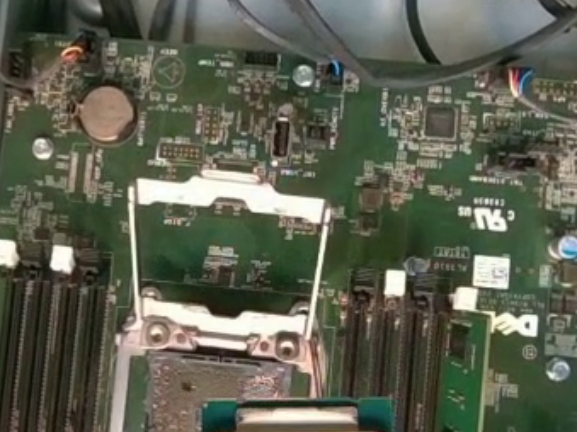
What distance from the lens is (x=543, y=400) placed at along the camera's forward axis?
0.803ft

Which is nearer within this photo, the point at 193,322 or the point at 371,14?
the point at 193,322

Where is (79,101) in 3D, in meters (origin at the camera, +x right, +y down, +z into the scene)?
(-0.077, -0.043, 0.247)

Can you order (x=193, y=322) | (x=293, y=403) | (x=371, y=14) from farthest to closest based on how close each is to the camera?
(x=371, y=14)
(x=193, y=322)
(x=293, y=403)

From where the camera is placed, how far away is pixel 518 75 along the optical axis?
23.4 centimetres

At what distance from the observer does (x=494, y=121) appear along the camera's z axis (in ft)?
0.829

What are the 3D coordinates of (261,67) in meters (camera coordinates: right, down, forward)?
(-0.010, -0.055, 0.250)

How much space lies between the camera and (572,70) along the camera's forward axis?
10.51 inches

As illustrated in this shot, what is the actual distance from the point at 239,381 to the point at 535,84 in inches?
6.05

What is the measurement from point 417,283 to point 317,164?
5.6 cm

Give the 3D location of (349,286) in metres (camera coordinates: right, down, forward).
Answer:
(0.022, 0.026, 0.246)

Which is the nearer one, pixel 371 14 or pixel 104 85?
pixel 104 85

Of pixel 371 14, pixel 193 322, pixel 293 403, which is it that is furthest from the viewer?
pixel 371 14

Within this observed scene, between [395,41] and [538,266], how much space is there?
0.101 m

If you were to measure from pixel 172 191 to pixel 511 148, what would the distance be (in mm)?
125

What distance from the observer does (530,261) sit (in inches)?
9.78

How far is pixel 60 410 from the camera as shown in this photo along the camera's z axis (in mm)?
238

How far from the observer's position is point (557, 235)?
24.9cm

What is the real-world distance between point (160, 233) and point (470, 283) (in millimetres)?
114

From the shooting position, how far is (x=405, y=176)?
0.250 meters

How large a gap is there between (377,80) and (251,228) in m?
0.069

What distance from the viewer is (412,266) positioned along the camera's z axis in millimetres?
243
